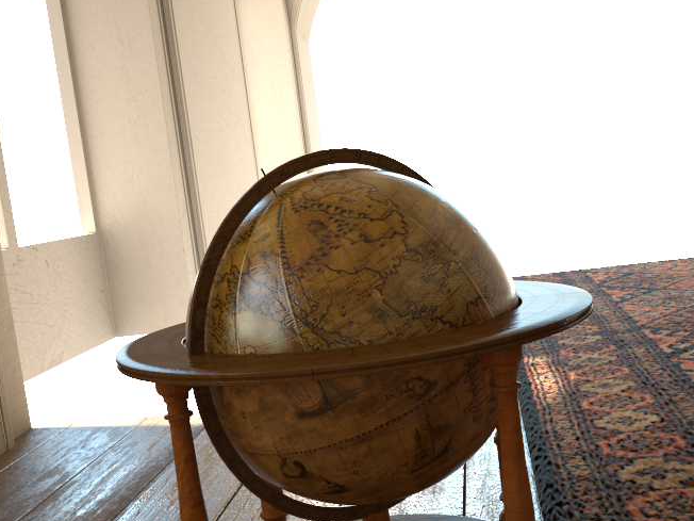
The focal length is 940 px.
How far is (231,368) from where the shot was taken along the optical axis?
2.05m

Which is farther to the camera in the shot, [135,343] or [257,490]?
[135,343]

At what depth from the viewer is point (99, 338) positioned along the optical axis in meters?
9.65

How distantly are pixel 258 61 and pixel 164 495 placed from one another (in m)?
14.0

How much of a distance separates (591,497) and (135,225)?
7138 millimetres

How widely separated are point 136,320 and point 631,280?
5.10 meters

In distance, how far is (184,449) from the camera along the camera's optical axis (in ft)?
7.38

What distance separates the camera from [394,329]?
215cm

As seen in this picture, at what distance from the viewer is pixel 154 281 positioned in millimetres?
9955

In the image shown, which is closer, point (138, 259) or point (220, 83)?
point (138, 259)

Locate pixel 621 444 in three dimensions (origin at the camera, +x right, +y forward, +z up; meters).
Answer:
(1.23, 4.23, -0.82)

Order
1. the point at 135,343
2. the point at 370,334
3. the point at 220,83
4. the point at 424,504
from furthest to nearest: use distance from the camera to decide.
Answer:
the point at 220,83 > the point at 424,504 > the point at 135,343 > the point at 370,334

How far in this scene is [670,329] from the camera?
670 cm

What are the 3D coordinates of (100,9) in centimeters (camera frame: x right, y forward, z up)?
(-253, 973, 258)

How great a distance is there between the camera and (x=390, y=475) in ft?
7.46

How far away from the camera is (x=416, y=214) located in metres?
2.30

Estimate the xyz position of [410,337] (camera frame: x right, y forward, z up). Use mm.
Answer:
(144, 2156, -175)

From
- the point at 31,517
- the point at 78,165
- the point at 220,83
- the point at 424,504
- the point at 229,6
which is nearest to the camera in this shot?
the point at 424,504

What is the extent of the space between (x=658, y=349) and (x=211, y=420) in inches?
175

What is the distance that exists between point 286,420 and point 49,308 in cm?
693

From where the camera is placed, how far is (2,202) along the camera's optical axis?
7994mm

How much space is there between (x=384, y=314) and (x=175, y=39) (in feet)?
28.1

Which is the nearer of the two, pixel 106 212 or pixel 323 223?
pixel 323 223
